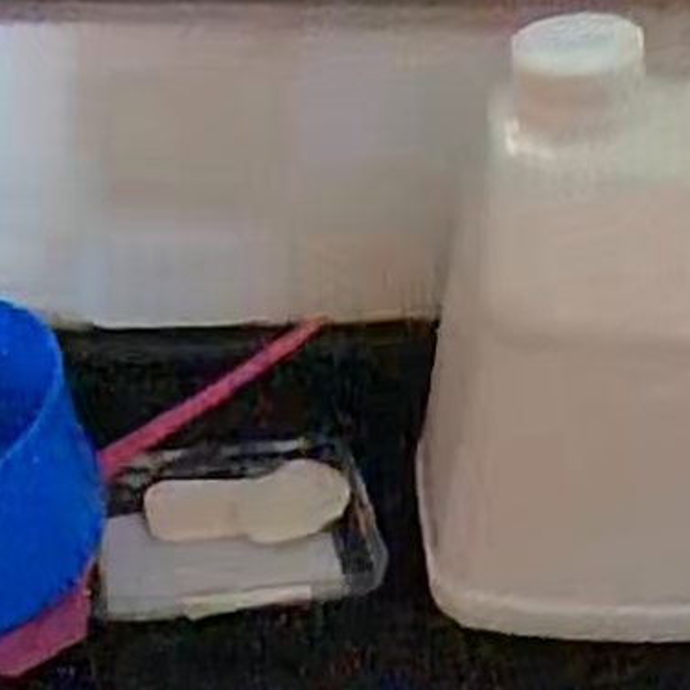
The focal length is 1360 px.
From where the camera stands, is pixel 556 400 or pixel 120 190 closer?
pixel 556 400

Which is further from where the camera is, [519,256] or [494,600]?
[494,600]

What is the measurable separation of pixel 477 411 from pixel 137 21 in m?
0.170

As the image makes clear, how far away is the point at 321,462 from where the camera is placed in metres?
0.559

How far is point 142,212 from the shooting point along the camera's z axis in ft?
1.701

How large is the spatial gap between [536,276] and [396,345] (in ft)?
0.426

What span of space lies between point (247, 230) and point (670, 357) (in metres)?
0.179

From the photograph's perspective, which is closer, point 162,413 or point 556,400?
point 556,400

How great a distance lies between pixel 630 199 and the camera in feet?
1.354

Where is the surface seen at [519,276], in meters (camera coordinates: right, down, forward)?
(0.055, -0.021, 0.431)

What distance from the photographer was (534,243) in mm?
423

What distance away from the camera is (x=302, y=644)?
0.510m

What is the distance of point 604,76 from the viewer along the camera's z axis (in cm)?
39.7

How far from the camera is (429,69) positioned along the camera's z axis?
496 millimetres

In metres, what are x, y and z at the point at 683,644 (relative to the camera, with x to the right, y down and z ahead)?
(0.130, 0.115, 0.513)

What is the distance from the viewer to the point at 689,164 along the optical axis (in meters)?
0.411

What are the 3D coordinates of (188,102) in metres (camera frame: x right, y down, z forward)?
(-0.054, -0.084, 0.484)

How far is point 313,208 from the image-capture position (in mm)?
520

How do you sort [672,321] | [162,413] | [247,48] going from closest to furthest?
[672,321]
[247,48]
[162,413]

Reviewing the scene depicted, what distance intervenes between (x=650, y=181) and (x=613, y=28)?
0.157 feet

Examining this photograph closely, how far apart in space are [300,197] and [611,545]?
0.568ft

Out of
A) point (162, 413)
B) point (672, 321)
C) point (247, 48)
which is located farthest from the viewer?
point (162, 413)

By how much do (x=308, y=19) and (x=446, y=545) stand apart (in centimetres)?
19.0
